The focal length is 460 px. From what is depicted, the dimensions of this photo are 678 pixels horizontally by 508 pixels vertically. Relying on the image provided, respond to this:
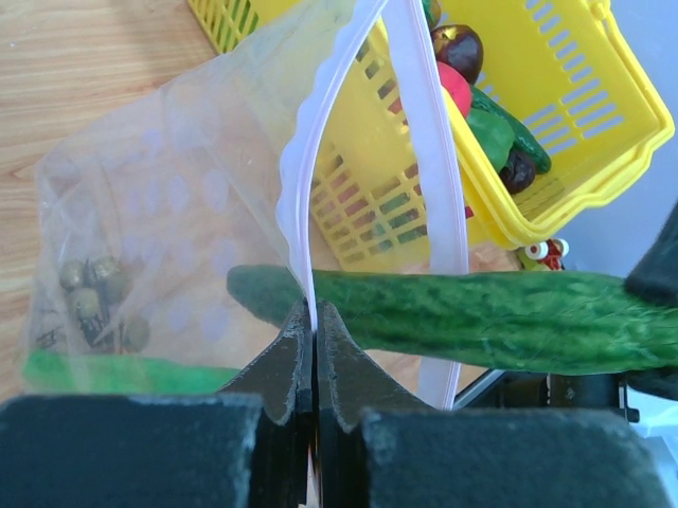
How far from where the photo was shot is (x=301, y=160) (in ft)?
0.399

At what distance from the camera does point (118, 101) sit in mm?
440

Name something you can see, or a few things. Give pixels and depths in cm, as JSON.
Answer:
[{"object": "long green cucumber", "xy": [519, 318], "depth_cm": 13.2}, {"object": "strip", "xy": [315, 318], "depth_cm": 12.8}]

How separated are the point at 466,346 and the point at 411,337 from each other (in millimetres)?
17

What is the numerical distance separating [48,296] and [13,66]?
0.221m

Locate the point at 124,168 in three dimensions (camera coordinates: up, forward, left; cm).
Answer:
(6.7, 35.2, 16.9)

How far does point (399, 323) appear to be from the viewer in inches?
5.85

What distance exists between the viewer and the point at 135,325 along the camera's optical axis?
337 millimetres

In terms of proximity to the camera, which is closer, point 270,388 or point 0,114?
point 270,388

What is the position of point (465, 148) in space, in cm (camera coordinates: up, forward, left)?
(6.7, 29.4, -8.0)

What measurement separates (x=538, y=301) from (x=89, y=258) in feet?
1.106

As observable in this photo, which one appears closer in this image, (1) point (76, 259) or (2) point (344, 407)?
(2) point (344, 407)

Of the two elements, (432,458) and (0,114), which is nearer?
(432,458)

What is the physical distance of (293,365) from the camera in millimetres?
93

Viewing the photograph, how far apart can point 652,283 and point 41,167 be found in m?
0.435

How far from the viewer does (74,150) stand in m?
0.375

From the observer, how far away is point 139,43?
1.546ft

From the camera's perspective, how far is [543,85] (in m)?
0.531
